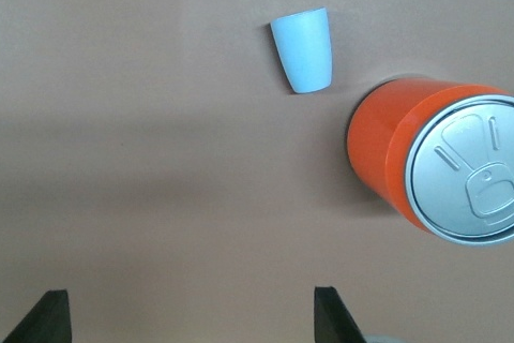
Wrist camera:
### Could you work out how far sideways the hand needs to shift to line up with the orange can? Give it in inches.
Right 10.5in.

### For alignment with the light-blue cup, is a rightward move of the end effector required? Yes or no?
Yes.

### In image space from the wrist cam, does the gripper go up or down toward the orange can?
Up.

